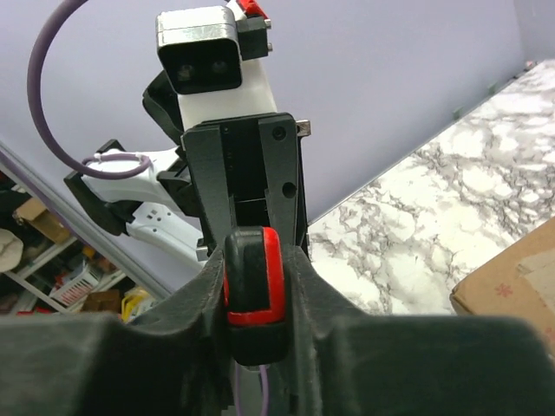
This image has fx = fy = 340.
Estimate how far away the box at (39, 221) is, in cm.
187.9
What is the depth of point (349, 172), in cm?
82.7
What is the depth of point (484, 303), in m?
0.314
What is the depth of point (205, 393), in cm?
7.5
